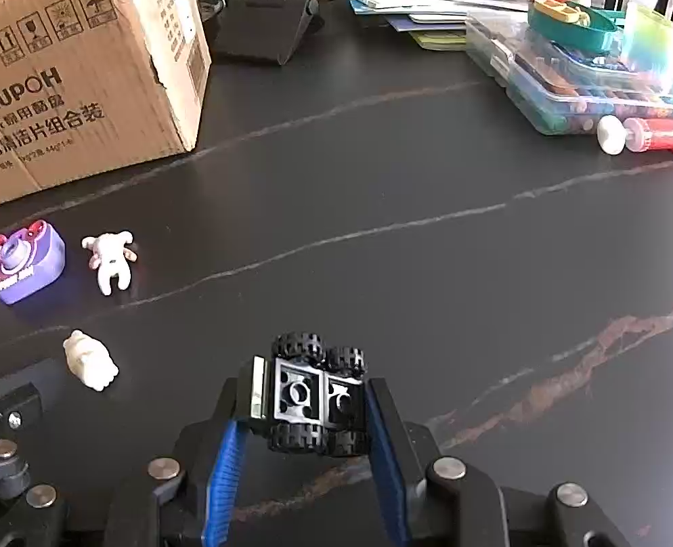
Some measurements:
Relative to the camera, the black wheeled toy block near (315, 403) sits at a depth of 3.9 inches.
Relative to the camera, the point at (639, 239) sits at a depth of 7.8 inches.
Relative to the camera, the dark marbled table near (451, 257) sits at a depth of 7.8 inches.
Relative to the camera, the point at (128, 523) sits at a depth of 2.1 inches.
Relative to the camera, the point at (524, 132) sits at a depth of 10.1 inches.
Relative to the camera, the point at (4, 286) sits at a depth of 7.3 inches.
